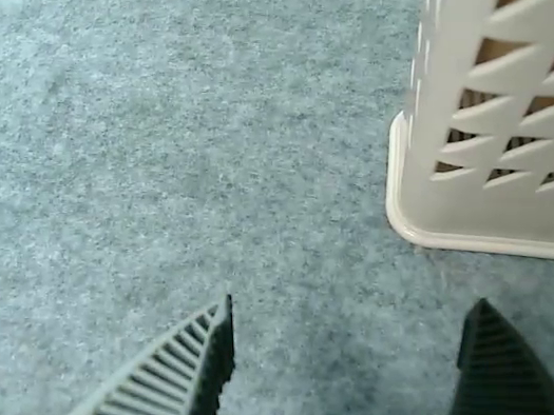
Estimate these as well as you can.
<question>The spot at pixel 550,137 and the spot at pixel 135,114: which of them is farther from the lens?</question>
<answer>The spot at pixel 135,114.</answer>
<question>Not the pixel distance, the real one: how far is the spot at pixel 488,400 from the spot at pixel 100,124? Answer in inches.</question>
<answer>7.9 in.</answer>
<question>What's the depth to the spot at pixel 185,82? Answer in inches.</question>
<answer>9.2 in.</answer>
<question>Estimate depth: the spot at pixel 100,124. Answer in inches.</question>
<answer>8.9 in.</answer>
